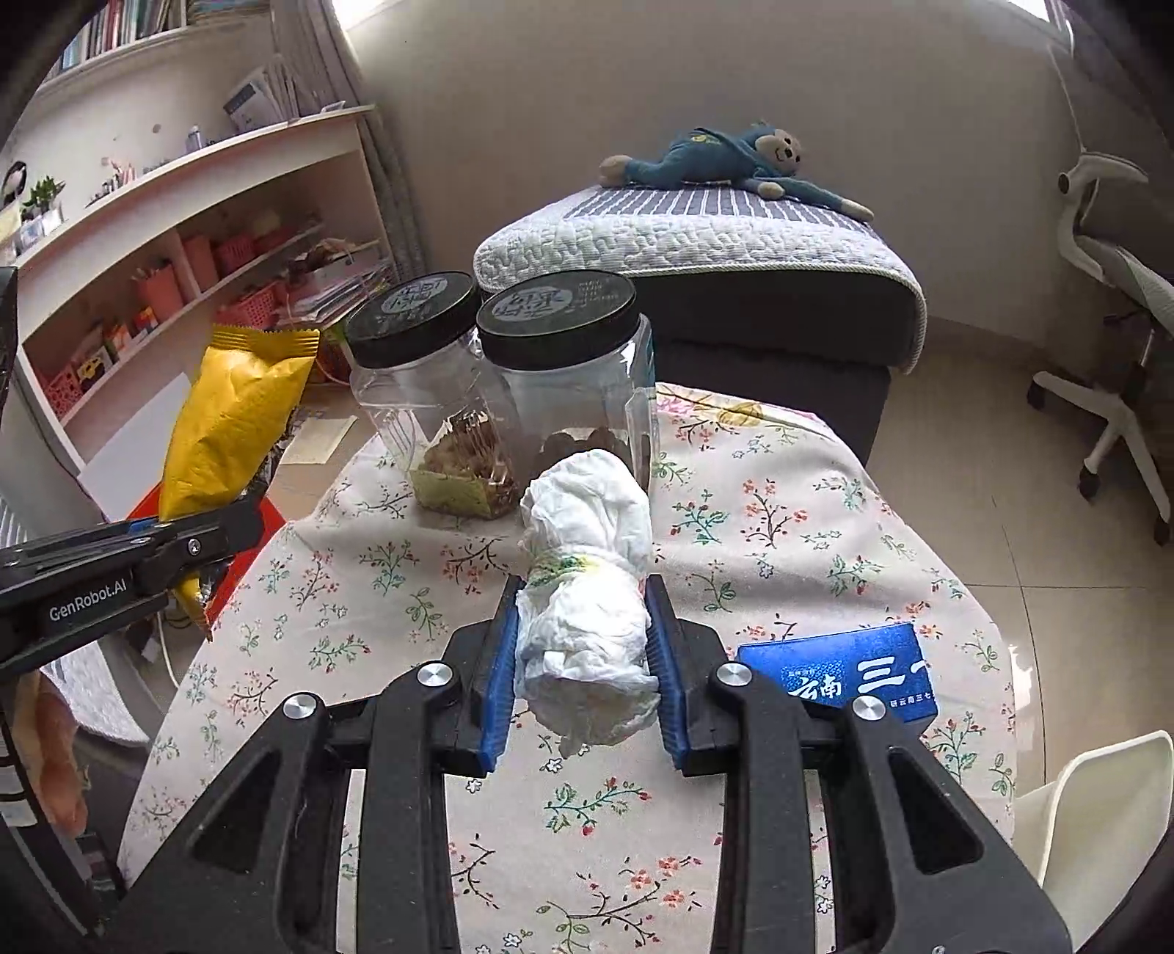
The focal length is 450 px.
If someone viewed this photo upside down, would the white tissue wad look lower than the yellow packet at column 250, row 382 to them?
no

If this photo were flipped horizontally, which side of the white tissue wad would the yellow packet at column 250, row 382 appear on, right or left?
right

Listing them right to left as the camera sees them, which should I name first, the white tissue wad or the yellow packet at column 250, row 382?
the white tissue wad

Would the horizontal pixel coordinate of the centre be larger than that of the blue box at column 882, row 660?
no

